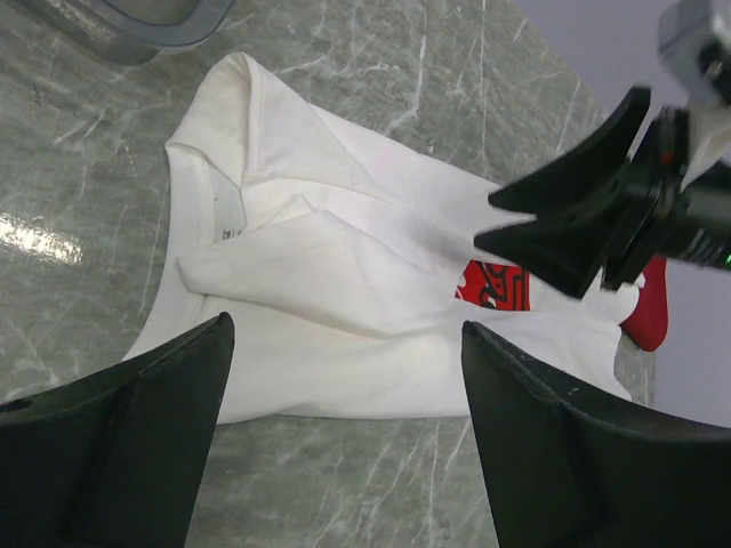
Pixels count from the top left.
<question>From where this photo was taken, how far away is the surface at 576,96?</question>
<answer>~27.0 inches</answer>
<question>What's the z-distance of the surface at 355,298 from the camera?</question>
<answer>~14.9 inches</answer>
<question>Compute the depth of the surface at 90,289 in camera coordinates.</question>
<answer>~10.6 inches</answer>
